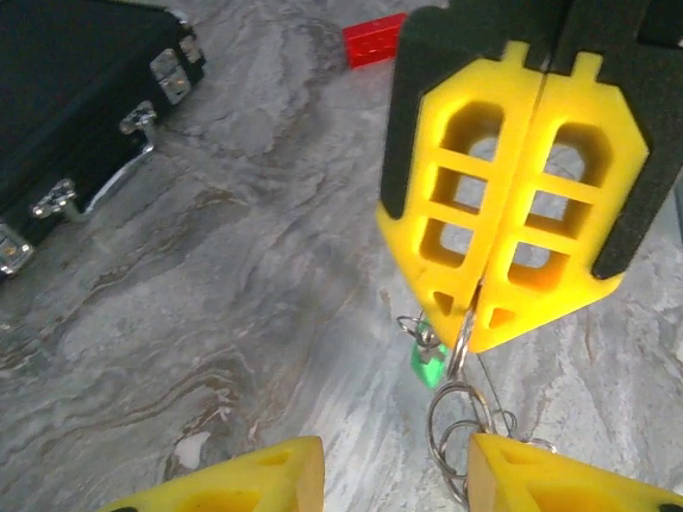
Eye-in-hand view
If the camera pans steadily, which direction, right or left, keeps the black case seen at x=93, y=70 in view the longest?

Left

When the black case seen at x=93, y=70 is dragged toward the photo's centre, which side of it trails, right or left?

Left

